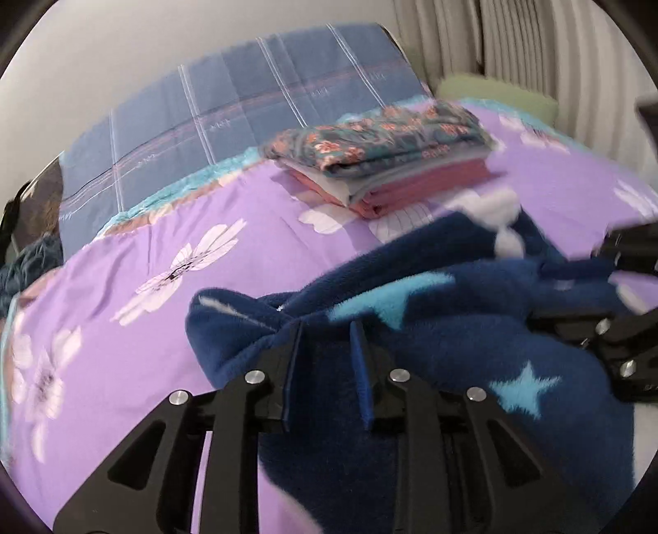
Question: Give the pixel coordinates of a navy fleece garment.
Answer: [473, 341]

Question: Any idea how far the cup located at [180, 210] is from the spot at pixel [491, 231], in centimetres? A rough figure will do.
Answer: no cup in this image

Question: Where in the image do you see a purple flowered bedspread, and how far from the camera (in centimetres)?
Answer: [136, 329], 20 cm

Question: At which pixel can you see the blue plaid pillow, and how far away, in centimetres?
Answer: [230, 111], 64 cm

